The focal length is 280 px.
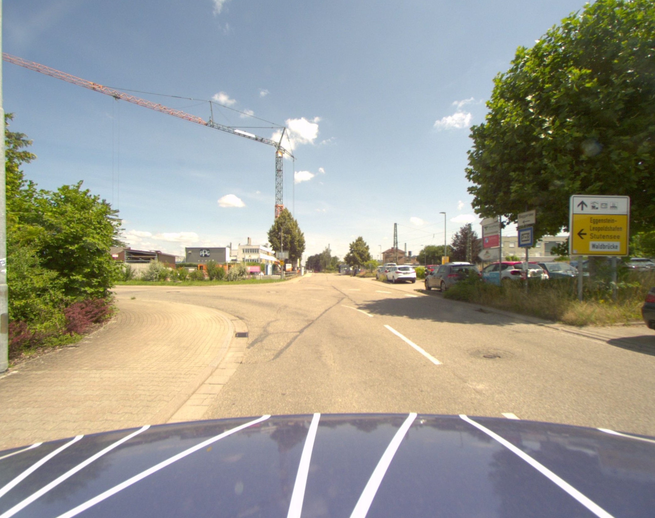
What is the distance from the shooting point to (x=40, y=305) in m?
6.27

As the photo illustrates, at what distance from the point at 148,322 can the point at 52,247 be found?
2903 mm

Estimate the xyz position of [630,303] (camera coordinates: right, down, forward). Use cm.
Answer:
(804, 120, 784)

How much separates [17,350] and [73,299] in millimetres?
2683

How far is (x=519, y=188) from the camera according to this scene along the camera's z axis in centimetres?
835

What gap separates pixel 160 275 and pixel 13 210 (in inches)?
994

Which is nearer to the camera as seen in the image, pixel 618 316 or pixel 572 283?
pixel 618 316

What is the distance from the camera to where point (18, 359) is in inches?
182

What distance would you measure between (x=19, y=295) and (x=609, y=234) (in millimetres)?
12651

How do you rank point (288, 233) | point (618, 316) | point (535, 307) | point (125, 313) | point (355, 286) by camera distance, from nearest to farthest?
point (618, 316) → point (535, 307) → point (125, 313) → point (355, 286) → point (288, 233)

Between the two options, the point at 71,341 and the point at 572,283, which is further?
the point at 572,283

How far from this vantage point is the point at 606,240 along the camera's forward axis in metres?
7.37

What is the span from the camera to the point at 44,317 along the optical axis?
5995 millimetres

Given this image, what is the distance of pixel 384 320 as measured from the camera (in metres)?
8.61

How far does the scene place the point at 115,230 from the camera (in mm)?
7941

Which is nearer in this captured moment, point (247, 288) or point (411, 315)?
point (411, 315)

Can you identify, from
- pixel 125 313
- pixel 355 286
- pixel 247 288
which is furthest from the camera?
pixel 355 286

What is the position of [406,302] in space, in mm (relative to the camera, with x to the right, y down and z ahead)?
(3427, 1913, 12460)

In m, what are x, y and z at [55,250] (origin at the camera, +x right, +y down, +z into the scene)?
(-6.14, -0.19, 6.20)

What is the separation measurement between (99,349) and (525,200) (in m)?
10.9

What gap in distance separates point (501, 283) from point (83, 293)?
43.9 ft

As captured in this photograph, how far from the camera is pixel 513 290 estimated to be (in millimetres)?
9429

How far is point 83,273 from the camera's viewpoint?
664 cm
